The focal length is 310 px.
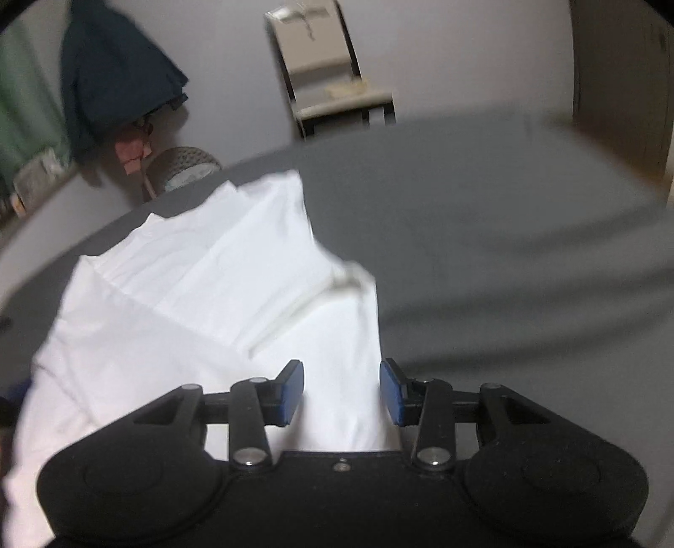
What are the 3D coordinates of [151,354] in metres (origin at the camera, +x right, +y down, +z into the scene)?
(-0.146, 0.045, 0.205)

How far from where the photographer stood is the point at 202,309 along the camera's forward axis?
9.02 inches

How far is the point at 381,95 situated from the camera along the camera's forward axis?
1.012 metres

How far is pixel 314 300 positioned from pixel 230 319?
65mm

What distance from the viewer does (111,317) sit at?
0.249m

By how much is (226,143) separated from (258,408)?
1.680 m

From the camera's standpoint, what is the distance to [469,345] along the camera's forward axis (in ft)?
0.544

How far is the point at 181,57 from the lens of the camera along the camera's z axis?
102.9cm

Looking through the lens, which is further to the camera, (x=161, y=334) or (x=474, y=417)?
(x=161, y=334)

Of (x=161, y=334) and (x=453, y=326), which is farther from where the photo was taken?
(x=161, y=334)

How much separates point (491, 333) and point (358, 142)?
0.343 meters

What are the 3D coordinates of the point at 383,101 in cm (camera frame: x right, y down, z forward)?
(15.9, -74.1, 102.9)

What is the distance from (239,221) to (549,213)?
29.7cm

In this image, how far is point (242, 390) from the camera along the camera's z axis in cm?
8.5

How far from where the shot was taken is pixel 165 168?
1.348m

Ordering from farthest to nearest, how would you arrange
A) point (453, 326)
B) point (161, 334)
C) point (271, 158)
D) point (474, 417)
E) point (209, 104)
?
point (209, 104), point (271, 158), point (161, 334), point (453, 326), point (474, 417)

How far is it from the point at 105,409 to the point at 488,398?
9.54 inches

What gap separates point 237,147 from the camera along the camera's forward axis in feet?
4.764

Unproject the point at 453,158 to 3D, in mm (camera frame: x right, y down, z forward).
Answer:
(127, -157, 319)

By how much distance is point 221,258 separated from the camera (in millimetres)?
270

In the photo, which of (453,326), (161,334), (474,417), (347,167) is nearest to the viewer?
(474,417)

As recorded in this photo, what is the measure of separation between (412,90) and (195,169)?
3.932ft

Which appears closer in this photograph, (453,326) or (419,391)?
(419,391)
